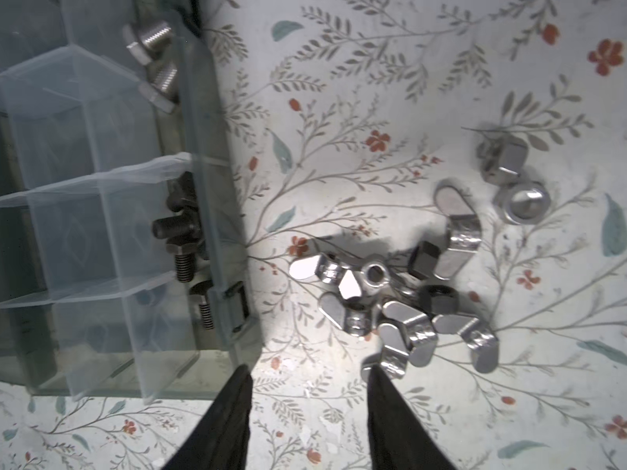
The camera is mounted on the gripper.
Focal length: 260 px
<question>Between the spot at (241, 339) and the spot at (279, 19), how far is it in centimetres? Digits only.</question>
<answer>21.1</answer>
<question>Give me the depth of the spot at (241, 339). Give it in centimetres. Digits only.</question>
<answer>18.3</answer>
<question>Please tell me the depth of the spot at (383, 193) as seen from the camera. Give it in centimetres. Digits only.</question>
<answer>18.3</answer>
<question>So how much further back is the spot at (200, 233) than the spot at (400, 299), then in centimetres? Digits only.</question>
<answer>2.9</answer>
